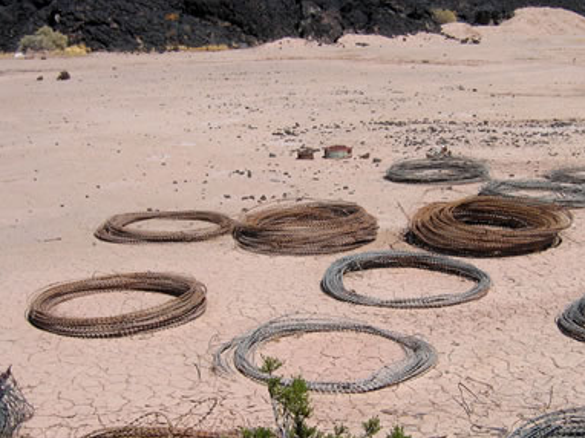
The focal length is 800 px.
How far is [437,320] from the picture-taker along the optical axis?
6445 millimetres

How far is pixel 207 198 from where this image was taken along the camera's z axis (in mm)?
10491

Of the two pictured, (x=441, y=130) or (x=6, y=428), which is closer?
(x=6, y=428)

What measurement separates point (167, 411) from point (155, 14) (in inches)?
1212

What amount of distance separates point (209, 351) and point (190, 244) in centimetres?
276

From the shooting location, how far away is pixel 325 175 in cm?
1134

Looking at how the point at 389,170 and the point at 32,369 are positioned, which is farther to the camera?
the point at 389,170

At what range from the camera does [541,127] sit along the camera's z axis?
14775mm

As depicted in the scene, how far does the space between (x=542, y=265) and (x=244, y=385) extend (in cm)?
353

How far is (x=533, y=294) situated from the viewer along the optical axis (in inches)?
271

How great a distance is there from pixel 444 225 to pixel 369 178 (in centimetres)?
299

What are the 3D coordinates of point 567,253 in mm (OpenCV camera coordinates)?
(2761, 345, 7910)

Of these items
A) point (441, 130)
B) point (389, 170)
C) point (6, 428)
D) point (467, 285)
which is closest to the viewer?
point (6, 428)

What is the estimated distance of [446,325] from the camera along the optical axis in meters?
6.34

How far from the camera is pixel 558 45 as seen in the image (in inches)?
1329

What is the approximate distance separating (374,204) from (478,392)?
4.86 m

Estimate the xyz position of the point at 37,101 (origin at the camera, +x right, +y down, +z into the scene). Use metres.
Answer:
(-5.99, -2.75, 19.37)

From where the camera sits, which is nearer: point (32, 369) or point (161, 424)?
point (161, 424)

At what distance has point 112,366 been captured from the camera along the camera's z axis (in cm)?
584

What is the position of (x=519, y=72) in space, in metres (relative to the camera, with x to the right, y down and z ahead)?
(6.82, -4.38, 23.82)

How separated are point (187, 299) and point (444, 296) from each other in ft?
7.15

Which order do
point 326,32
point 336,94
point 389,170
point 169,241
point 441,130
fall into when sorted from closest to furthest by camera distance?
point 169,241, point 389,170, point 441,130, point 336,94, point 326,32

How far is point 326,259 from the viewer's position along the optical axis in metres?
8.04
